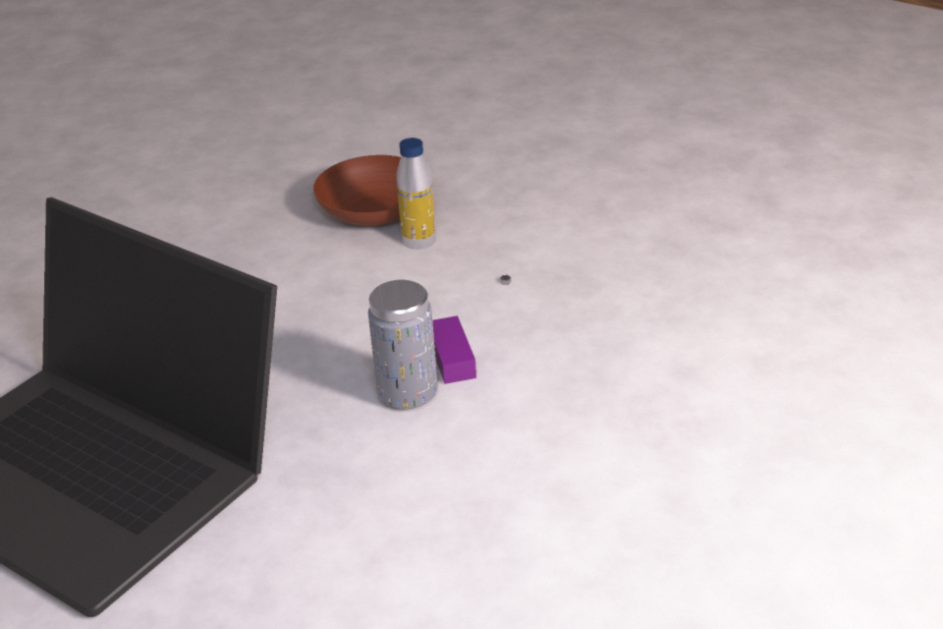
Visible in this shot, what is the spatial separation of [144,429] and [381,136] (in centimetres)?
72.7

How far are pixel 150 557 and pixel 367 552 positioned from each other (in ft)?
0.692

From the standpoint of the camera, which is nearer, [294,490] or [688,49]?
[294,490]

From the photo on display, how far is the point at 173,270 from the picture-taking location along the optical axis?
1.367 m

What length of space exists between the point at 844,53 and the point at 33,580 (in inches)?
60.45

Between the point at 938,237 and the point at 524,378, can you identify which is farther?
the point at 938,237

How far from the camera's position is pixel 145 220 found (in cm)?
182.4

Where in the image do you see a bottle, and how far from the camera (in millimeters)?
(415,196), 1682 millimeters

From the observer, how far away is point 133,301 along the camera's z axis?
4.640 feet

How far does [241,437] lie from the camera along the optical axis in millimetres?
1364

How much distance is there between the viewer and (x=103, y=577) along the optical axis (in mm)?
1254

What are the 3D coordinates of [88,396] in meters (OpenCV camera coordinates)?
(-0.435, 0.093, 1.485)

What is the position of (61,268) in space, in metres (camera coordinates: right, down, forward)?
(-0.462, -0.051, 1.472)

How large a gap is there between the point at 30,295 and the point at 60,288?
0.746ft

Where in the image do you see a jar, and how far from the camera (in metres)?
(403, 344), 1.399 metres

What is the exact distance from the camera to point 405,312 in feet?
4.527

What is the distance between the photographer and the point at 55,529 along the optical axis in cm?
131.1

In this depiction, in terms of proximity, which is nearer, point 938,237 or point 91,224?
point 91,224

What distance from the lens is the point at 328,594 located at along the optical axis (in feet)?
4.063
